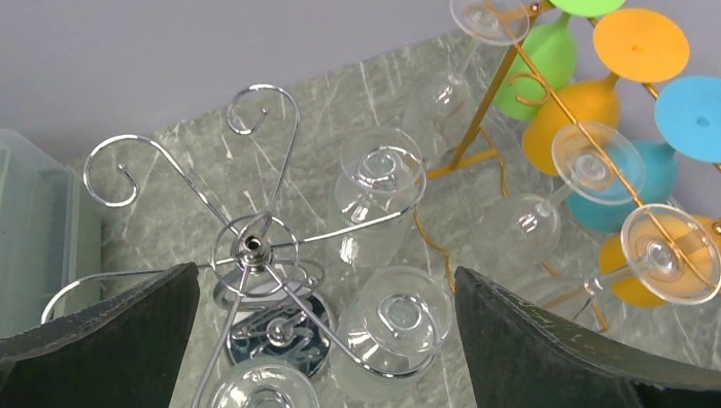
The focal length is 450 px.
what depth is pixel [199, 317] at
57.1 cm

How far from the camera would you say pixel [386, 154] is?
31.1 cm

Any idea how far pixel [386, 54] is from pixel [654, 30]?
48.8 cm

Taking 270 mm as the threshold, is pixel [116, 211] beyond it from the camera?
Yes

